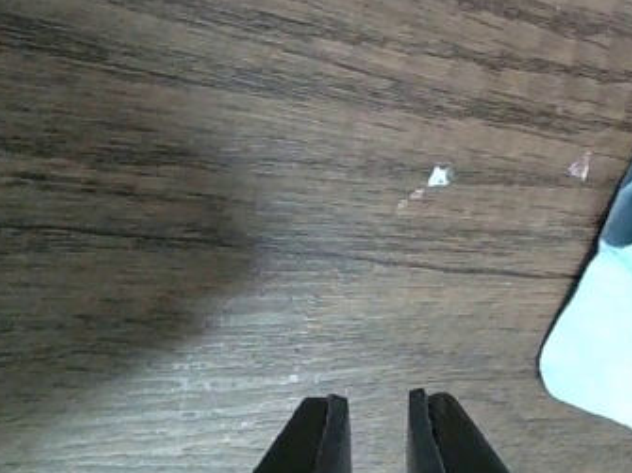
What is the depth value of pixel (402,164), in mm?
119 millimeters.
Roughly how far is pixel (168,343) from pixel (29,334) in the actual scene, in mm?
19 millimeters.
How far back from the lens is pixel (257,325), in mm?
116 millimeters.
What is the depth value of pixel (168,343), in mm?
110 millimeters.
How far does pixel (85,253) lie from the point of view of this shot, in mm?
101 millimeters.
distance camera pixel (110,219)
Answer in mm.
101 millimeters.
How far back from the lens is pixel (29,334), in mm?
101 millimeters.
